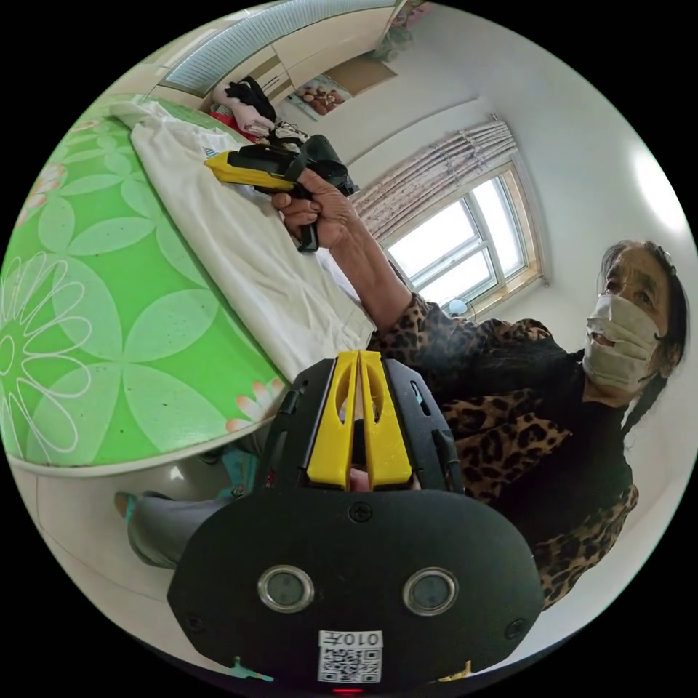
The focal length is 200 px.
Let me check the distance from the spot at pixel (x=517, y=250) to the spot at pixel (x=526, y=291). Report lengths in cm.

About 63.8 centimetres, straight-line.

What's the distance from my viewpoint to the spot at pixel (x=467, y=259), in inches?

89.4 inches from the camera.

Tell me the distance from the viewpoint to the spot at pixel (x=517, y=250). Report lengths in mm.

Its depth is about 2158 millimetres.

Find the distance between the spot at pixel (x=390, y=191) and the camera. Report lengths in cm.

About 143.0 centimetres from the camera.

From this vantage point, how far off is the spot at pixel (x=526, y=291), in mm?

Maybe 2303 millimetres.

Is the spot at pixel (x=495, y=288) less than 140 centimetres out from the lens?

No

